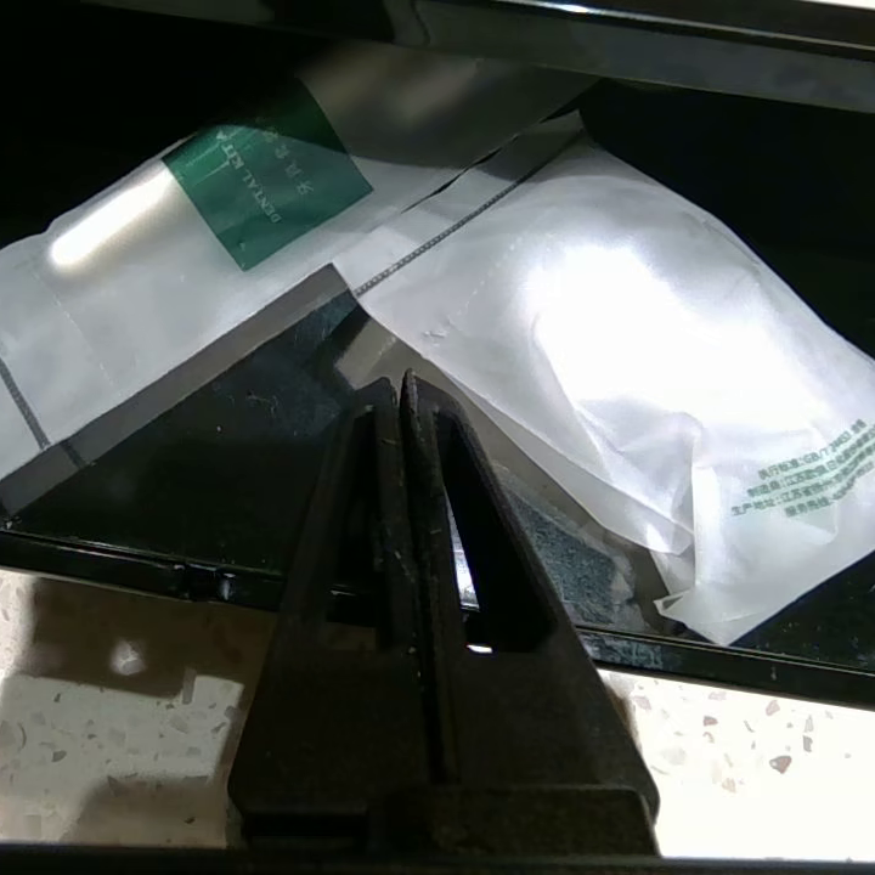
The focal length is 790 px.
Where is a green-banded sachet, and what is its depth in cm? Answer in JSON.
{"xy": [267, 182], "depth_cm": 13.8}
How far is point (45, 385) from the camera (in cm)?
13.5
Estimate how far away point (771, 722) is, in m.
0.14
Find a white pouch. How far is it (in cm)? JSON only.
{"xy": [648, 353], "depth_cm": 12.2}
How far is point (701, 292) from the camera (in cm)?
12.4
